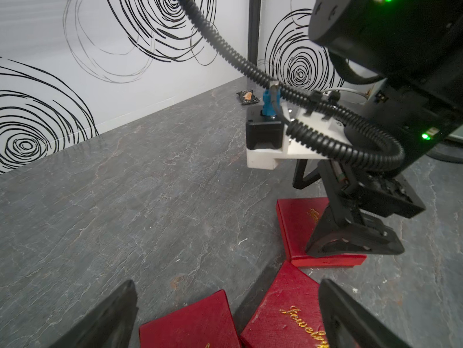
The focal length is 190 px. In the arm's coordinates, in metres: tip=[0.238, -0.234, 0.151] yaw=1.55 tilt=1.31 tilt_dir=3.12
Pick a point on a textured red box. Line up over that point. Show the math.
Textured red box: pixel (200, 325)
Going straight down, the gripper lands at: (229, 340)
Offset right in the picture ≈ -0.026 m
Offset up in the picture ≈ 0.011 m
Picture right, in the arm's axes = (cos(yaw), sin(yaw)) = (cos(1.55), sin(1.55)) = (0.021, 1.000)
Picture up, in the arm's axes = (-sin(yaw), cos(yaw)) = (-1.000, 0.021)
Move = offset right × picture right + offset up × picture up = -0.026 × (0.021, 1.000) + 0.011 × (-1.000, 0.021) = (-0.012, -0.026) m
Target = tip + move = (0.238, -0.234) + (-0.012, -0.026) = (0.226, -0.260) m
Length of the move = √((-0.012)² + (-0.026)²) = 0.029 m
Lined up before moving (within 0.02 m)? 0.029 ≥ 0.02, so no
